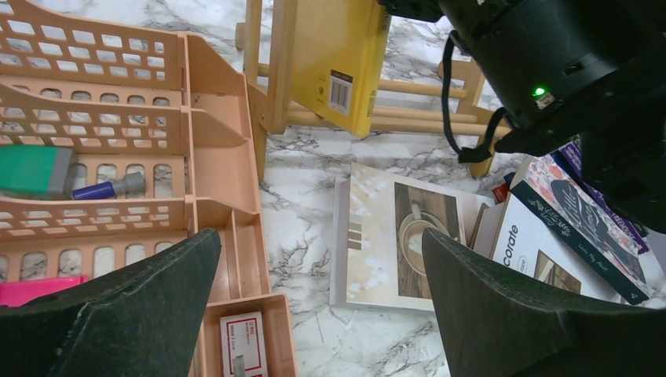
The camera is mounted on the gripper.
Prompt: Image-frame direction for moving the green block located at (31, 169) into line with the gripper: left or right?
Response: right

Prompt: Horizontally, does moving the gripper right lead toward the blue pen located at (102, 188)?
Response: no

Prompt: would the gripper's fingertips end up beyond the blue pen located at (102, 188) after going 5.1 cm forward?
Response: no

